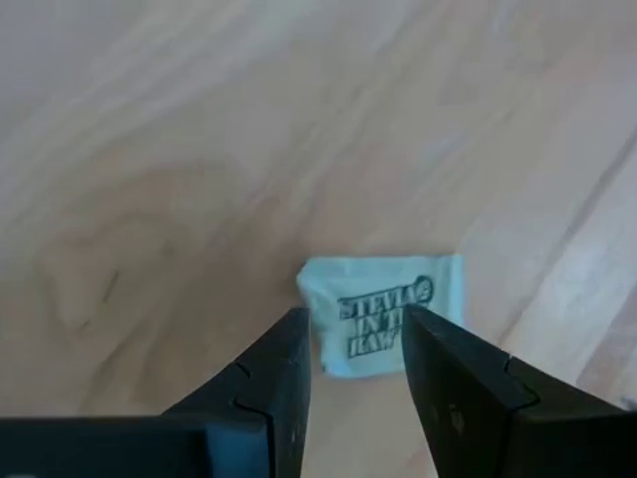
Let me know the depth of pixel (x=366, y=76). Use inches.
The depth is 4.9 inches.
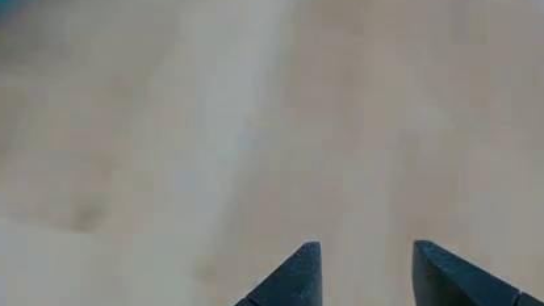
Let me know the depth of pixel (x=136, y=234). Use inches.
The depth is 7.0 inches.
